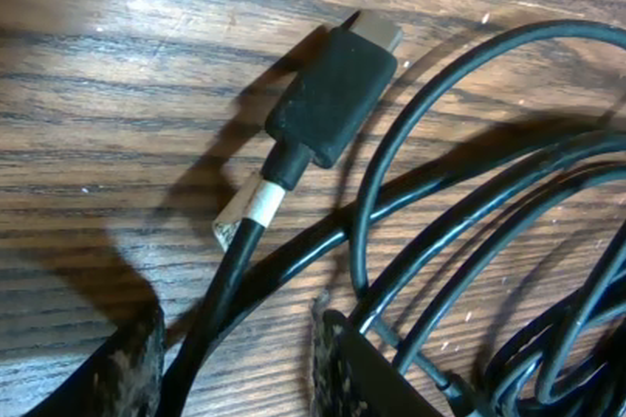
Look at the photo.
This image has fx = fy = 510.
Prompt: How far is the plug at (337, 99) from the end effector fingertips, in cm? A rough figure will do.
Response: I'd put it at 5 centimeters.

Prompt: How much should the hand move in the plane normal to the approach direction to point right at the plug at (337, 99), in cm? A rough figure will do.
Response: Shift 2 centimeters to the right and 4 centimeters up.

